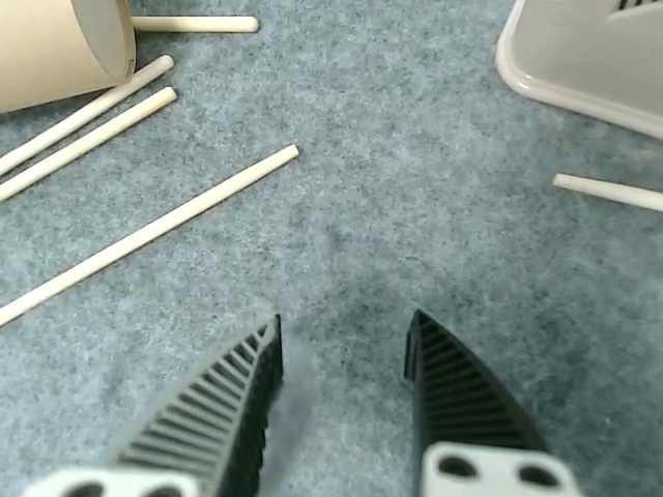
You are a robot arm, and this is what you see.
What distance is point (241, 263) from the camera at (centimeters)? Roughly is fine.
About 16 centimeters.
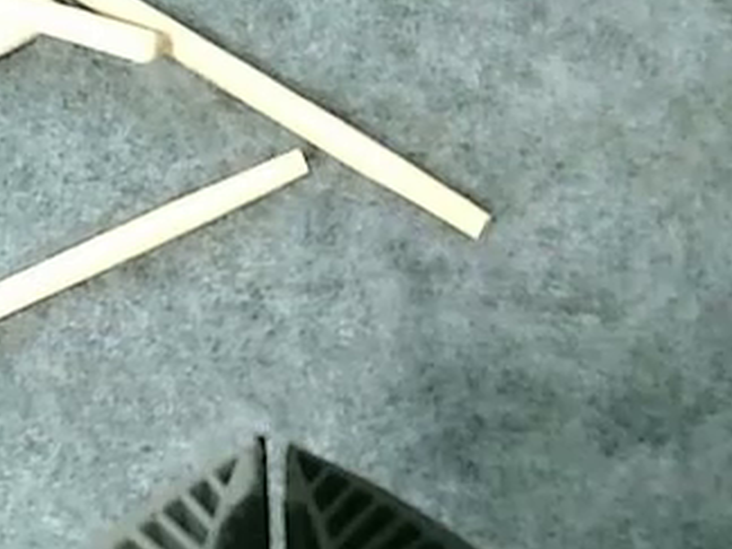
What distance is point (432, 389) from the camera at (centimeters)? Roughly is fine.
About 19 centimeters.
